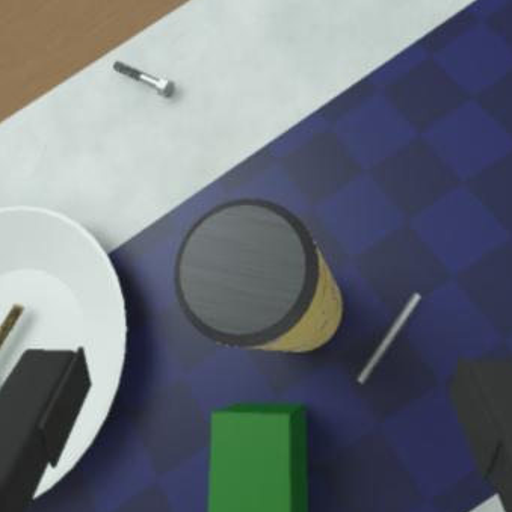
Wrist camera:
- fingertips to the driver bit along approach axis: 13 centimetres.
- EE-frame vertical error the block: 13 centimetres down.
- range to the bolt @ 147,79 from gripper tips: 29 centimetres.
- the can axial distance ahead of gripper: 5 centimetres.
